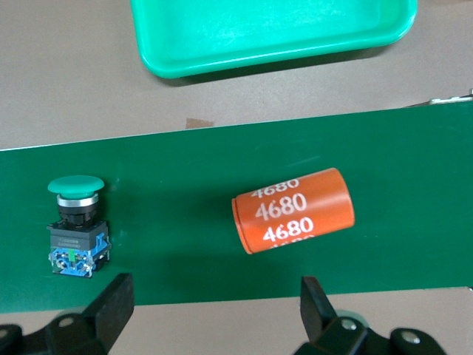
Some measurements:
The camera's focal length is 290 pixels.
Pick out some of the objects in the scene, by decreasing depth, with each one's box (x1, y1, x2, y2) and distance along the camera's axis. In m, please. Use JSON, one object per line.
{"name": "green plastic tray", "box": [131, 0, 417, 78], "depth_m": 0.288}
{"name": "green push button switch", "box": [48, 175, 104, 200], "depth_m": 0.218}
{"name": "orange cylindrical battery", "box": [232, 168, 355, 254], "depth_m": 0.190}

